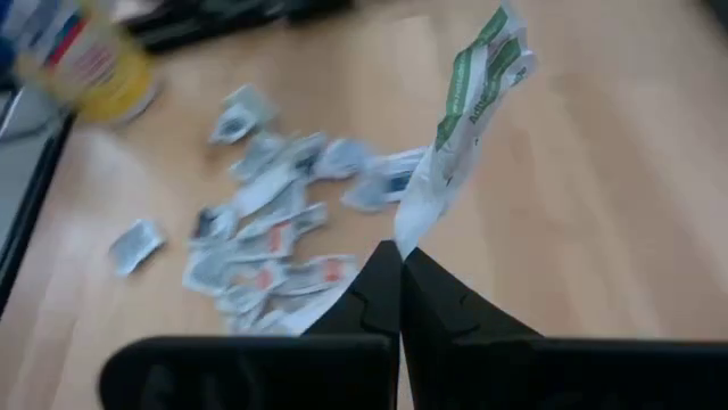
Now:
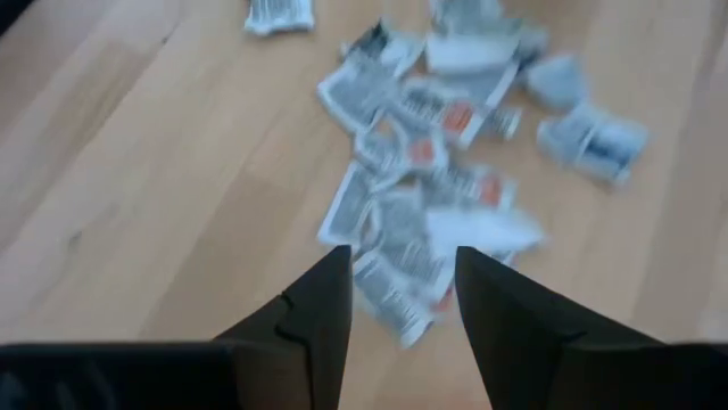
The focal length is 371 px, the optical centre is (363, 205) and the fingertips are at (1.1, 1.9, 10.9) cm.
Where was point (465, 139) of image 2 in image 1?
[290, 247]
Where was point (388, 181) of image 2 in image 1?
[252, 316]
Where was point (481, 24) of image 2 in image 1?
[270, 160]
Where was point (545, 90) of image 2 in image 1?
[333, 170]
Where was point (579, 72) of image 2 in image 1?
[357, 140]
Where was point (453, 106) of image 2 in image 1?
[273, 229]
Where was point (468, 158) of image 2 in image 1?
[303, 258]
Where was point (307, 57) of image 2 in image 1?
[168, 265]
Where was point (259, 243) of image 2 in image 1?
out of view
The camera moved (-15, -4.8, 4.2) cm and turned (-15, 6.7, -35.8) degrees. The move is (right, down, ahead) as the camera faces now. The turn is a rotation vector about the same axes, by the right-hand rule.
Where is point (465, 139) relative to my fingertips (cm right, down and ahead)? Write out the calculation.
In image 1: (290, 247)
Lens distortion: small
With the camera's turn undone = (290, 247) rotated by (15, -6.7, 35.8) degrees = (263, 88)
Parallax in x = 263 - 465 = -202 px
Pixels from centre = 263 - 363 = -100 px
Depth = (focal length · move right - pixels from centre · move ahead) / parallax = (371 · (-15) - (-100) · 4.2) / (-202) = (-5565 - (-420)) / (-202) = -5145 / (-202) = 25.5 cm
Right of the camera = (x - centre x) · depth / focal length = (465 - 363) · 25.5 / 371 = 7.0 cm
Down from the camera = (y - centre y) · depth / focal length = (139 - 205) · 25.5 / 371 = -4.5 cm
Offset = (right, down, depth) - fingertips = (7.0, -4.5, 25.5) - (1.1, 1.9, 10.9) = (5.9, -6.4, 14.6) cm
Between the fingers? no
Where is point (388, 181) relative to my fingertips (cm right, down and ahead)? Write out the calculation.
In image 1: (252, 316)
Lens distortion: small
With the camera's turn undone = (252, 316) rotated by (15, -6.7, 35.8) degrees = (191, 124)
Parallax in x = 191 - 388 = -197 px
Pixels from centre = 191 - 363 = -172 px
Depth = (focal length · move right - pixels from centre · move ahead) / parallax = (371 · (-15) - (-172) · 4.2) / (-197) = (-5565 - (-722.4)) / (-197) = -4842.6 / (-197) = 24.6 cm
Right of the camera = (x - centre x) · depth / focal length = (388 - 363) · 24.6 / 371 = 1.7 cm
Down from the camera = (y - centre y) · depth / focal length = (181 - 205) · 24.6 / 371 = -1.6 cm
Offset = (right, down, depth) - fingertips = (1.7, -1.6, 24.6) - (1.1, 1.9, 10.9) = (0.6, -3.5, 13.7) cm
Between the fingers? no
